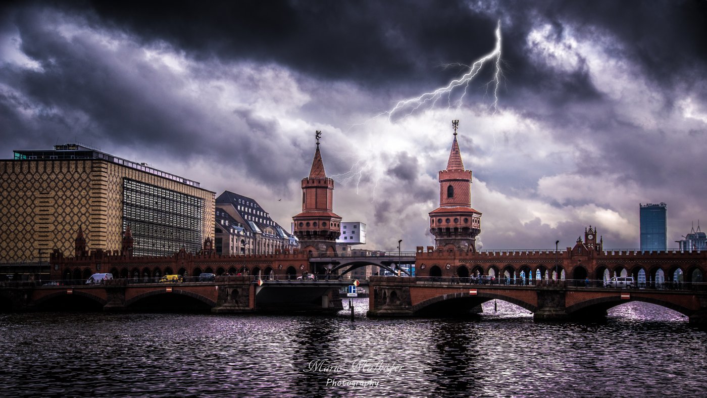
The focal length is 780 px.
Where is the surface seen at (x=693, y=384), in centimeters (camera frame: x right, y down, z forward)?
(2344, 1279, 5353)

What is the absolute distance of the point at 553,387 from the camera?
53.0 metres

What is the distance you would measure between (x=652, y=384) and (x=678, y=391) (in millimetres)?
2619

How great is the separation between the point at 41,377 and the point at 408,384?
88.5ft

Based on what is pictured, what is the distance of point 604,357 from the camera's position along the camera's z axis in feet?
220

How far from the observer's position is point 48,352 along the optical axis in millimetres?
70812

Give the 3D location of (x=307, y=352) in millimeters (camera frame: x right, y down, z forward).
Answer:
(-4183, 13921, 70312)

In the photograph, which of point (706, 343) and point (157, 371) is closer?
point (157, 371)

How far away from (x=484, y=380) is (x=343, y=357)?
15.2m

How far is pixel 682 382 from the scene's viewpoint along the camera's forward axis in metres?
54.2

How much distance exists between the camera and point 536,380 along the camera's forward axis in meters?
55.2

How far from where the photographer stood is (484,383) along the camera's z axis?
179 feet

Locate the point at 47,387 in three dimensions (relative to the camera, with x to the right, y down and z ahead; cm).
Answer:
(-2094, 1288, 5319)

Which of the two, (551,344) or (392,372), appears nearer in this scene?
(392,372)

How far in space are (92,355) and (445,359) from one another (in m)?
31.2

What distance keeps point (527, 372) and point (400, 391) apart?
42.0ft

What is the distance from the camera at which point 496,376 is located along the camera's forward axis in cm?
5706

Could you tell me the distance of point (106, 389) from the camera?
5219 centimetres

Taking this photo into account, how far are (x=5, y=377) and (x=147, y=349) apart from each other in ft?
56.2

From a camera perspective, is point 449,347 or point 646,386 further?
point 449,347

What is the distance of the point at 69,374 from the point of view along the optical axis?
58750 millimetres
